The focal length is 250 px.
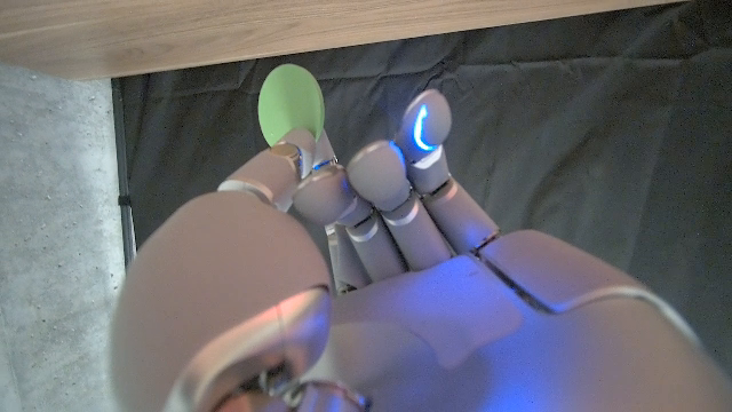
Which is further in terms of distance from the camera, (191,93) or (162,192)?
(162,192)

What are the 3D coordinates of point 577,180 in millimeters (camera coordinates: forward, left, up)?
(494, -421, 58)

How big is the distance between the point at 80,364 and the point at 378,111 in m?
0.87

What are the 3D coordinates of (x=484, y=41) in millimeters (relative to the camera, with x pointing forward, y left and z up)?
(467, -227, 288)

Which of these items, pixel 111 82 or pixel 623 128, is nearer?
pixel 623 128

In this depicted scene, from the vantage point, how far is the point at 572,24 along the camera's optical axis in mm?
444

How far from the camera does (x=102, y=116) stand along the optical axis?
2.139 feet

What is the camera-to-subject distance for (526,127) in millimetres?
485

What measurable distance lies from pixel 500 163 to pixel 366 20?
1.127 feet

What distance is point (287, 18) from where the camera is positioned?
1.308ft

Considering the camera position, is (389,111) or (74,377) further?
(74,377)

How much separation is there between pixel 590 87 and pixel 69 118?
1.11 m

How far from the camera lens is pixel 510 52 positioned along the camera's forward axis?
1.522ft

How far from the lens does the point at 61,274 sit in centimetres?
57.4

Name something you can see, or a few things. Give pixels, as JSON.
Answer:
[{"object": "green coin", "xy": [292, 104]}]

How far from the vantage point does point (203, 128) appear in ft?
1.91

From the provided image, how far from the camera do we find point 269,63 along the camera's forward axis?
526mm

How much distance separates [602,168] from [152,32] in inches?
32.76
